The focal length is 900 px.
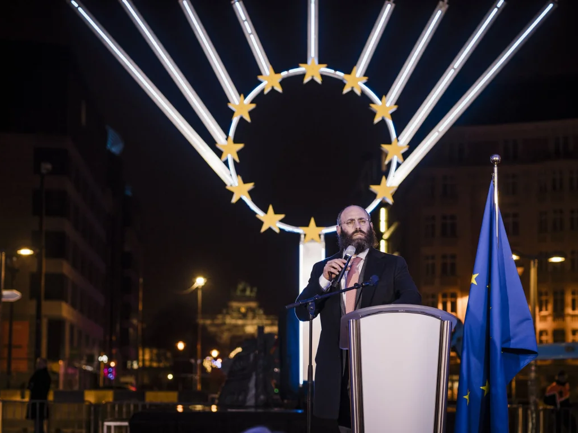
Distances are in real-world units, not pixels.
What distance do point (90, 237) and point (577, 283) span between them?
34.0 metres

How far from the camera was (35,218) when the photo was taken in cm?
5182

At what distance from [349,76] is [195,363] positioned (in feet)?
105

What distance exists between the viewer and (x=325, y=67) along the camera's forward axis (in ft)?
38.4

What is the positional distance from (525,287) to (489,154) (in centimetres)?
845

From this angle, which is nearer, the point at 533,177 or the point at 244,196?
the point at 244,196

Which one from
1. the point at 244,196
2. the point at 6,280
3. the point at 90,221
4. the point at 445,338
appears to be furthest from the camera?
the point at 90,221

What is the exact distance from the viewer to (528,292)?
51.6m

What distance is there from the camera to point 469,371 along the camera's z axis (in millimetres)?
4981

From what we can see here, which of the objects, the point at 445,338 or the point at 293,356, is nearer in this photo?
the point at 445,338

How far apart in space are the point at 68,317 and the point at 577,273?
29743 millimetres

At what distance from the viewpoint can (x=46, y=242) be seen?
52.4 metres

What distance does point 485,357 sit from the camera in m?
5.01

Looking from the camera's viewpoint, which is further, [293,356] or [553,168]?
[553,168]

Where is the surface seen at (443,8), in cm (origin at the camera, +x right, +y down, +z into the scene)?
(194, -261, 1130)

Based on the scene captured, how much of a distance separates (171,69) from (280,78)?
1419 mm

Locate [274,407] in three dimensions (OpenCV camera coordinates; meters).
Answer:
(-0.22, 2.83, 13.36)

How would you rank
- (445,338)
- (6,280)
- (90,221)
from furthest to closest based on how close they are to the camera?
(90,221)
(6,280)
(445,338)

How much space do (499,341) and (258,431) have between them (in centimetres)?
150

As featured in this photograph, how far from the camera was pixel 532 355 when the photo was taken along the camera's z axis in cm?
502

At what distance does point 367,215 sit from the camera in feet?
17.0

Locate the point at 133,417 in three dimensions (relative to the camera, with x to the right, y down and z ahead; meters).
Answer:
(-1.71, 2.21, 9.93)

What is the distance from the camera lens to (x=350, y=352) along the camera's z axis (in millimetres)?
4485
